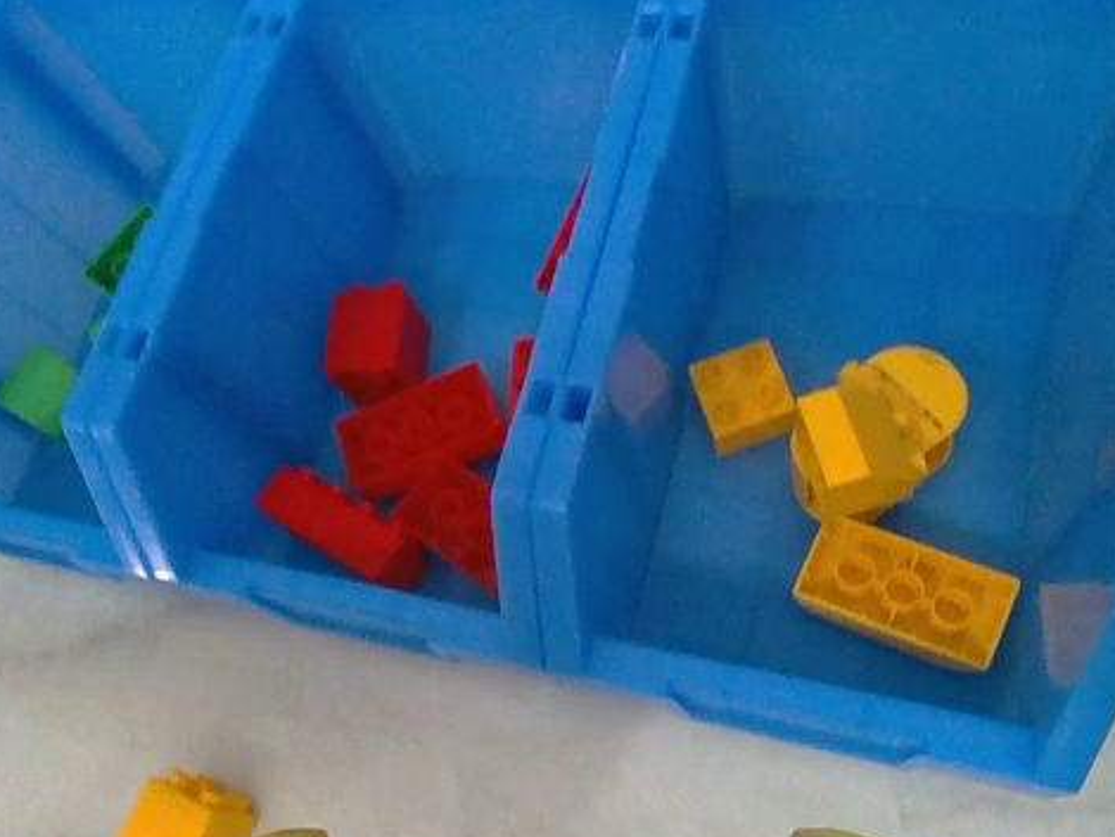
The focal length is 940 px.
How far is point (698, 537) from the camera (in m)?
0.350
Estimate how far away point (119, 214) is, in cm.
46.9
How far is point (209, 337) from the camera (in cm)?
33.0
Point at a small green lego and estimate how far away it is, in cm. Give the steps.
Pixel: (36, 394)
Edges: (27, 420), (63, 359)
Size in pixels = √((63 - 27)² + (420 - 359)²) = 71 px
Real size ≈ 3.2 cm
Distance from the camera = focal length × real size / size in pixels = 940 × 3.2 / 71 = 42.4 cm
